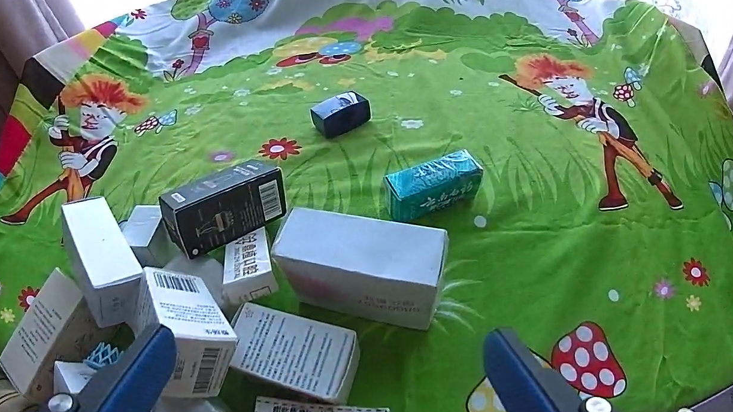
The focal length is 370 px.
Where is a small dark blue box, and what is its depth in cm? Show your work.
Position in the image: (341, 114)
Edges: (314, 125), (368, 102)
Apparent span = √((368 - 314)² + (125 - 102)²) = 59 px
Physical span ≈ 5.5 cm
Depth = focal length × physical span / apparent span = 370 × 5.5 / 59 = 34.5 cm
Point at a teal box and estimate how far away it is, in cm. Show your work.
Position in the image: (433, 182)
Edges: (426, 162), (441, 207)
Apparent span = √((441 - 426)² + (207 - 162)²) = 47 px
Physical span ≈ 3.4 cm
Depth = focal length × physical span / apparent span = 370 × 3.4 / 47 = 26.8 cm
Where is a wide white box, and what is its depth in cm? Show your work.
Position in the image: (361, 266)
Edges: (271, 254), (439, 280)
Apparent span = √((439 - 271)² + (280 - 254)²) = 170 px
Physical span ≈ 8.6 cm
Depth = focal length × physical span / apparent span = 370 × 8.6 / 170 = 18.7 cm
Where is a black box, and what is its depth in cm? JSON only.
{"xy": [224, 206], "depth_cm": 23.9}
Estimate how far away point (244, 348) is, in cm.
18.6
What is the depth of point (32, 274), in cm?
27.7
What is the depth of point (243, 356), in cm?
18.4
